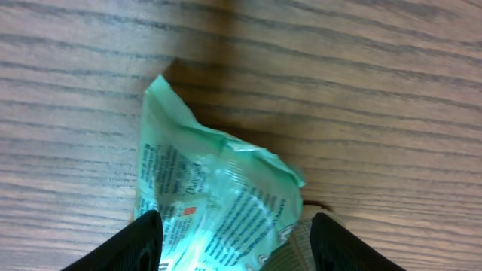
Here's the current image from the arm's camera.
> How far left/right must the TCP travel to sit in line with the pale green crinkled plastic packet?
left: 0.008 m
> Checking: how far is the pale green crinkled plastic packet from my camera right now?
approximately 0.102 m
